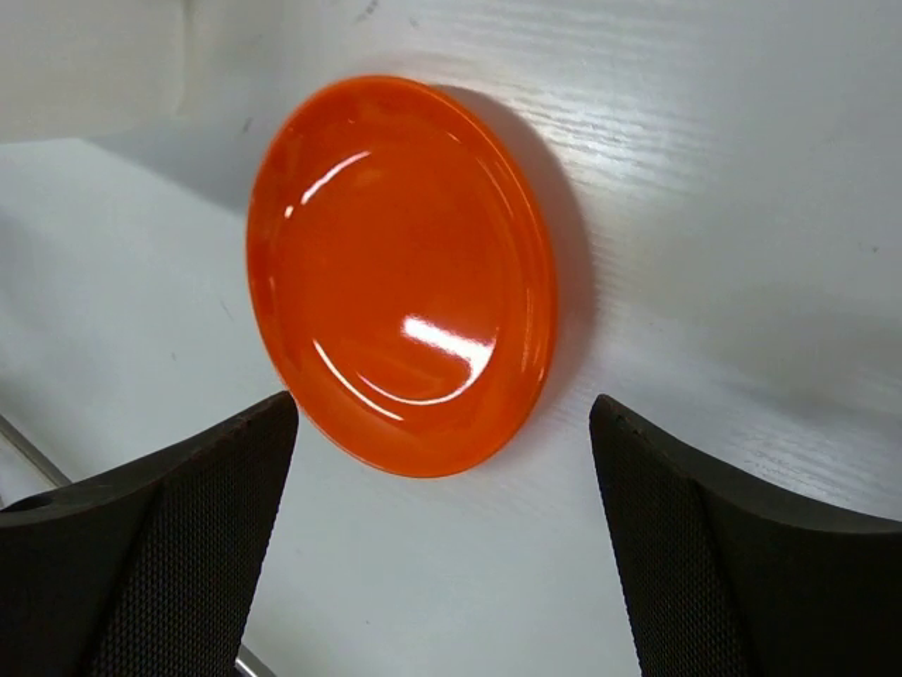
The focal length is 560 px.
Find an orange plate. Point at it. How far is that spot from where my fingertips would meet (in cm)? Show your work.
Where the fingertips would meet: at (441, 406), depth ≈ 14.9 cm
Orange plate: at (399, 275), depth ≈ 21.6 cm
Ahead = object depth - fingertip depth = 21.6 - 14.9 = 6.7 cm
Right of the fingertips ≈ -1.9 cm
Down from the fingertips ≈ -4.2 cm
Distance = √(ahead² + right² + down²) = √(6.7² + (-1.9)² + (-4.2)²) = 8.1 cm
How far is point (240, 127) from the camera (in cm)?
25.5
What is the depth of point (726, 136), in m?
0.148
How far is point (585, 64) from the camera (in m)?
0.164
